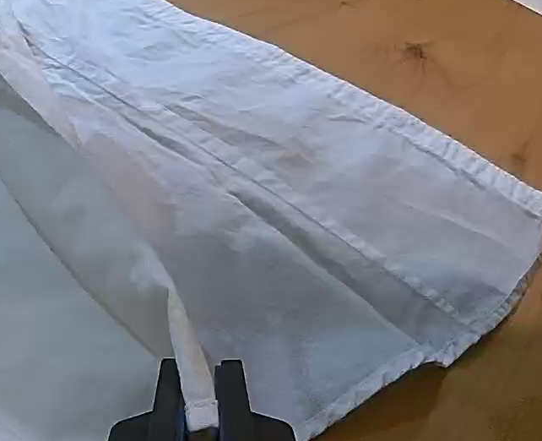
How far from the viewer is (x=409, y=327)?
210 mm

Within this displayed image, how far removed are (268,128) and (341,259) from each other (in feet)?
0.315

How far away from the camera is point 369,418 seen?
18.3 centimetres

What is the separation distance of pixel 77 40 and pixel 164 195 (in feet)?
0.594

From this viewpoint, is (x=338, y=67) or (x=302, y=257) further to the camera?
(x=338, y=67)

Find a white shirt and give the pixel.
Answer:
(76, 207)

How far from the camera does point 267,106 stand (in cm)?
30.4

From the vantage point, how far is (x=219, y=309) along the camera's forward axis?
203mm

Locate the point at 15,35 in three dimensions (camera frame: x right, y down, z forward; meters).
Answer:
(-0.184, -0.138, 0.333)

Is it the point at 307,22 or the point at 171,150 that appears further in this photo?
the point at 307,22

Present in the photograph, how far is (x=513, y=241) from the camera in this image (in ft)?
0.836

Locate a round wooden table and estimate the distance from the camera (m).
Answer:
(506,72), 0.392 m

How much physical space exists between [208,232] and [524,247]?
0.541ft

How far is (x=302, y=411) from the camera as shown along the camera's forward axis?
0.178 metres

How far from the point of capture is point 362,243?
0.237 m

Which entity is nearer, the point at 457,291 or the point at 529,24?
the point at 457,291

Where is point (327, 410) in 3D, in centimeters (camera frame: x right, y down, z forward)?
(2.2, 6.8, 18.0)

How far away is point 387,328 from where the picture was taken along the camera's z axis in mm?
209

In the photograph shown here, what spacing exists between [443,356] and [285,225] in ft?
0.298
